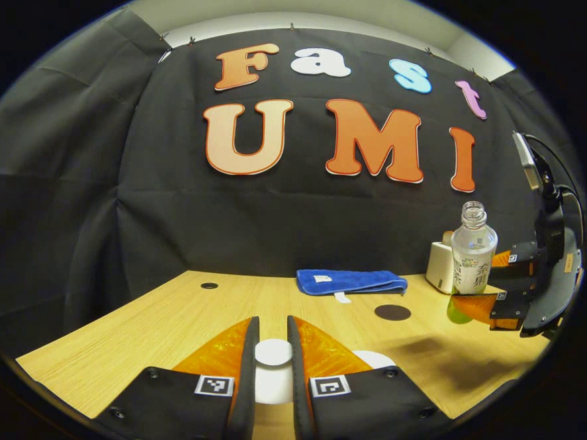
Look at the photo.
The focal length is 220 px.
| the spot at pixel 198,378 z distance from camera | 2.1 inches. |
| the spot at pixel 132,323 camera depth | 10.6 inches. |
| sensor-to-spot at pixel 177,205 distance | 26.1 inches. |
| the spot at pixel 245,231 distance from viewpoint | 27.4 inches. |
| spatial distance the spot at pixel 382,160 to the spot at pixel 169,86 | 35.4 inches. |
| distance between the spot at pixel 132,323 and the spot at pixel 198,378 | 14.7 inches. |
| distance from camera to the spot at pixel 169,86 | 23.4 inches. |
